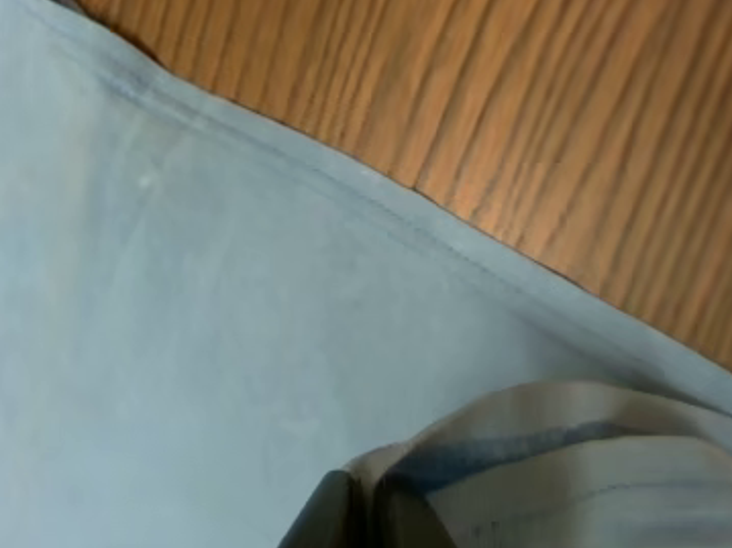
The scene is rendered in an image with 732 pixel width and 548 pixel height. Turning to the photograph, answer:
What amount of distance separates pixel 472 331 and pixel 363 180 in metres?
0.056

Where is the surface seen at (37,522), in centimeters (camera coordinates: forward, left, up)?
(26.5, 13.2, -10.0)

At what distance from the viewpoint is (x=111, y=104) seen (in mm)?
239

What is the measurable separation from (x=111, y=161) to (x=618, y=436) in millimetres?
192

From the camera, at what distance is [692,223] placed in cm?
16.9

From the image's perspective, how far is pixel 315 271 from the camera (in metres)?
0.212

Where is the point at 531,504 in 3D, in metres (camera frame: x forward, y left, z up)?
(0.166, -0.041, -0.058)

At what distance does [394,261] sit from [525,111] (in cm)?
5.8

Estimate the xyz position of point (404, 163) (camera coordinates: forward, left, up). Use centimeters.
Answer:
(19.9, -1.2, 3.3)

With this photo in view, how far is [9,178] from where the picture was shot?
26.2cm

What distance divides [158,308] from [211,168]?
0.054 m

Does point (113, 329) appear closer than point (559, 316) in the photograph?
No

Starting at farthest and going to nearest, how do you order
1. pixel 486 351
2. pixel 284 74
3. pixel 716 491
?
1. pixel 284 74
2. pixel 486 351
3. pixel 716 491

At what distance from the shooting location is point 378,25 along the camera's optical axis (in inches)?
7.87

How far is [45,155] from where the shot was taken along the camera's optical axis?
0.253 metres

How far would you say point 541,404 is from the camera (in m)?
0.166

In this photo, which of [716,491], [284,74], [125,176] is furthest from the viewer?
[125,176]

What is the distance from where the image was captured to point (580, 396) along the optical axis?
168 millimetres

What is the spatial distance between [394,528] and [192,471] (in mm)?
177

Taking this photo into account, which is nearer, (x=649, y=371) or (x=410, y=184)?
(x=649, y=371)

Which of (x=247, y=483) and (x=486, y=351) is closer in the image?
(x=486, y=351)

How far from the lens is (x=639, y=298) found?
6.89 inches

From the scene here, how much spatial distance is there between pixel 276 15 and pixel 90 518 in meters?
0.198
